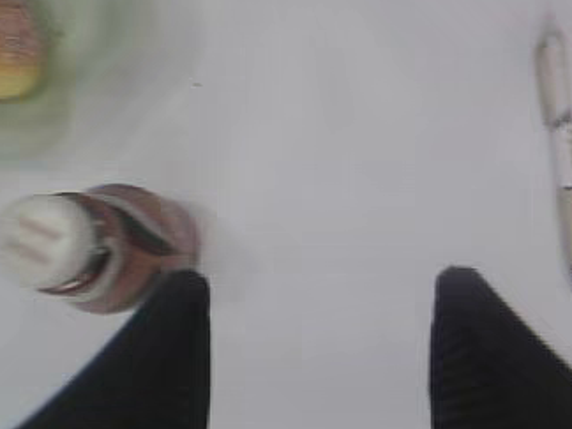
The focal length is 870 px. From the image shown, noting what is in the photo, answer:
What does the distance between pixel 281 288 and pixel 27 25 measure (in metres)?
0.19

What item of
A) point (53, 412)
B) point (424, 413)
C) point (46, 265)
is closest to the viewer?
point (53, 412)

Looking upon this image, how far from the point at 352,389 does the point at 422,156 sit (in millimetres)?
124

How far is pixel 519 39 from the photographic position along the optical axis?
460mm

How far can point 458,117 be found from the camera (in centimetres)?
46.0

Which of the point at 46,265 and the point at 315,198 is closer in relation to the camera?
the point at 46,265

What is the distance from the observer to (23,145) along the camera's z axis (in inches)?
18.67

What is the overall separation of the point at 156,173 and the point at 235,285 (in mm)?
74

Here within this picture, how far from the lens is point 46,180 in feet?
1.56

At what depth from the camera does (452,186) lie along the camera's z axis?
1.498ft

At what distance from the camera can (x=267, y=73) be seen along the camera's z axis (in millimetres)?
471

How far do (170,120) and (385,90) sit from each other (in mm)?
119

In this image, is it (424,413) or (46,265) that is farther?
(424,413)

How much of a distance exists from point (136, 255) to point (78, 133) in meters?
0.14

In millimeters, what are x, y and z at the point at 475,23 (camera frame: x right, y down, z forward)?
(104, -103, 463)

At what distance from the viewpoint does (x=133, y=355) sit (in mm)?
96

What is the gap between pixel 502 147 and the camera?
1.496 feet

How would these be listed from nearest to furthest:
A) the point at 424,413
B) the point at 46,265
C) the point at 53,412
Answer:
the point at 53,412
the point at 46,265
the point at 424,413

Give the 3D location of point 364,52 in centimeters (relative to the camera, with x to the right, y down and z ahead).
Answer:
(4.3, -8.8, 46.7)

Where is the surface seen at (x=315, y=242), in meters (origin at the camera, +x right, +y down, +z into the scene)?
(0.015, 0.015, 0.460)

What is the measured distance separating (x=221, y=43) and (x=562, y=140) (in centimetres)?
19.0

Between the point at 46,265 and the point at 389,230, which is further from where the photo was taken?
the point at 389,230

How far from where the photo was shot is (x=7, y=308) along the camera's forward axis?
1.547 feet
